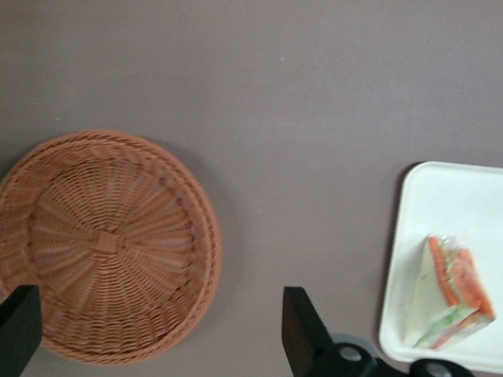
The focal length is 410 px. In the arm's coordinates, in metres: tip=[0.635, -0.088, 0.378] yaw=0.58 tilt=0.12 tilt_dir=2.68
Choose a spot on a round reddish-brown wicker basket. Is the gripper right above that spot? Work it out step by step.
Round reddish-brown wicker basket: pixel (103, 238)
Going straight down, the gripper lands at: (200, 186)
Error right in the picture ≈ -0.130 m
Error up in the picture ≈ -0.073 m
Picture right, in the arm's axes = (cos(yaw), sin(yaw)) = (cos(0.58), sin(0.58)) = (0.836, 0.548)
Picture up, in the arm's axes = (-sin(yaw), cos(yaw)) = (-0.548, 0.836)
Move = error right × picture right + error up × picture up = -0.130 × (0.836, 0.548) + (-0.073) × (-0.548, 0.836) = (-0.069, -0.132) m
Target = tip + move = (0.635, -0.088) + (-0.069, -0.132) = (0.566, -0.220) m
Length of the move = √((-0.069)² + (-0.132)²) = 0.149 m
Lined up (within 0.02 m)? 0.149 ≥ 0.02, so no
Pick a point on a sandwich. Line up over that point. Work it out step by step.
Sandwich: pixel (449, 292)
Going straight down, the gripper lands at: (200, 186)
Error right in the picture ≈ 0.276 m
Error up in the picture ≈ -0.119 m
Picture right, in the arm's axes = (cos(yaw), sin(yaw)) = (cos(0.58), sin(0.58)) = (0.836, 0.548)
Picture up, in the arm's axes = (-sin(yaw), cos(yaw)) = (-0.548, 0.836)
Move = error right × picture right + error up × picture up = 0.276 × (0.836, 0.548) + (-0.119) × (-0.548, 0.836) = (0.296, 0.052) m
Target = tip + move = (0.635, -0.088) + (0.296, 0.052) = (0.931, -0.036) m
Length of the move = √(0.296² + 0.052²) = 0.301 m
Lined up to begin with (within 0.02 m)? 0.301 ≥ 0.02, so no
